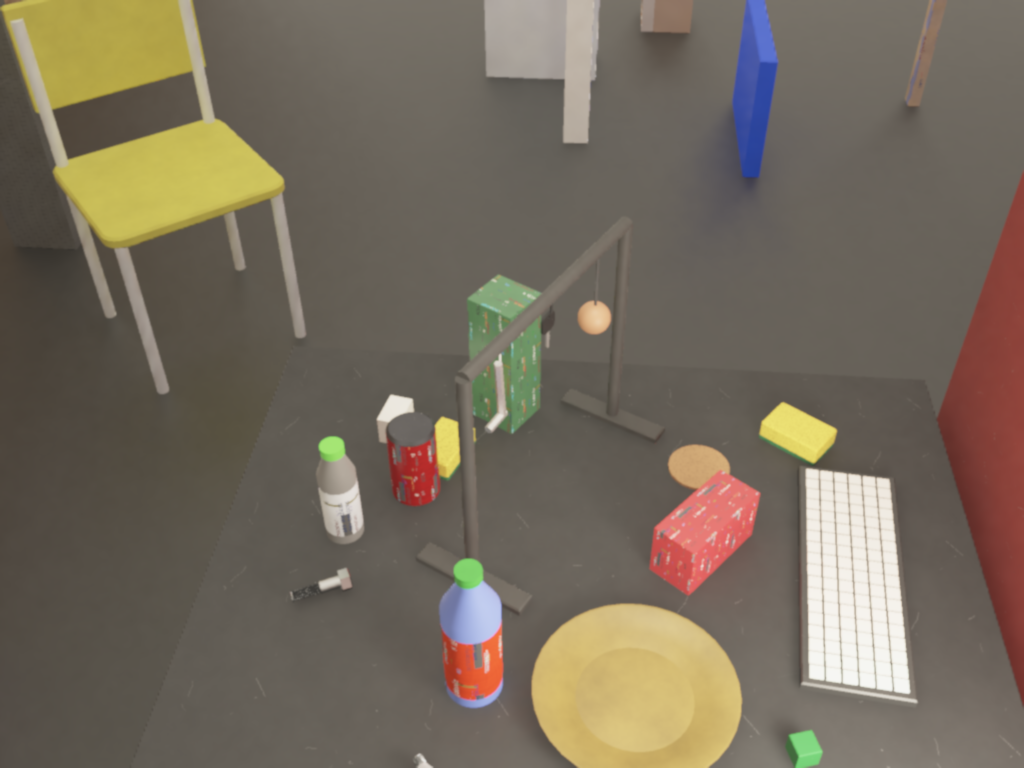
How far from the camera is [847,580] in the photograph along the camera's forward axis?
4.407 feet

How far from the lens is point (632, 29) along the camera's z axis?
4.295m

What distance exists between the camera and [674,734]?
119.6 centimetres

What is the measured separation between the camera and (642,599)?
1.342 m

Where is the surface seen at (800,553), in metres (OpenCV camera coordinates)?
(0.372, 0.219, 1.379)

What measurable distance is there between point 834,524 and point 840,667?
22.4 centimetres

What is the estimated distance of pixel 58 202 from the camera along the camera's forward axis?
303.1cm

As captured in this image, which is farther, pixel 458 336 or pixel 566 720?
pixel 458 336

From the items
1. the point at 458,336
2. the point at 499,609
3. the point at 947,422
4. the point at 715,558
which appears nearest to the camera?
the point at 499,609

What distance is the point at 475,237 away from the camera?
3.174m

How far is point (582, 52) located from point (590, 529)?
231.8 centimetres

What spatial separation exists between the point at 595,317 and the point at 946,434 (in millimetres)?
662

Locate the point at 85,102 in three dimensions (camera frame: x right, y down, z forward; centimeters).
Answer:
(-153.5, -101.3, 384.9)

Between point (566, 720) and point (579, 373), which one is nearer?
point (566, 720)

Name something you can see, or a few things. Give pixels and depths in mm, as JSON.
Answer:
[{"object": "bottle", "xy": [471, 637], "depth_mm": 1140}, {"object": "box", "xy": [703, 531], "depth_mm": 1319}]

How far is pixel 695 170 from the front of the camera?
3.457 metres

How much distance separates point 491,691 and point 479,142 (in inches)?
104.62

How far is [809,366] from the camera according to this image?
2719mm
